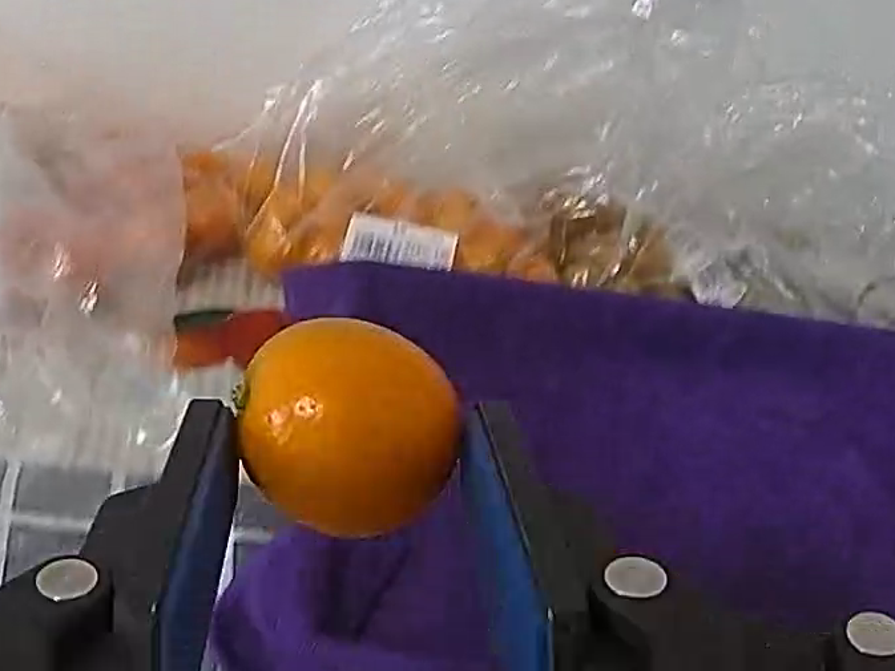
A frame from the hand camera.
Q: I'm curious how wide the bigger mandarin at x=349, y=423 is. (Unit: centimetres)
A: Looks like 3.1 centimetres.
Q: what is distance of the bigger mandarin at x=349, y=423 to the camera
(Unit: centimetres)
A: 10.4 centimetres from the camera.
Q: the depth at the purple towel in centimetres?
A: That's 33.1 centimetres.
